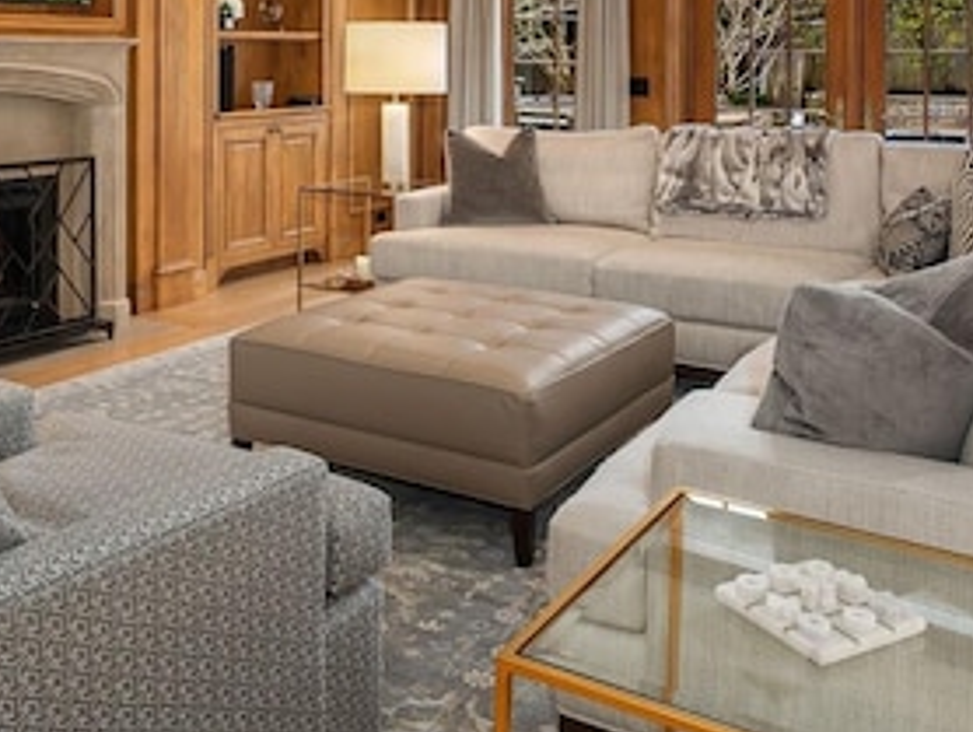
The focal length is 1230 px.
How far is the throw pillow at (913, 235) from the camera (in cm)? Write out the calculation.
Edges: (913, 188), (913, 271)
Physical size ~ 29.0 cm
Apparent size = 271 - 188 = 83 px
Depth = focal length * physical size / apparent size = 1230 * 29.0 / 83 = 429.8 cm
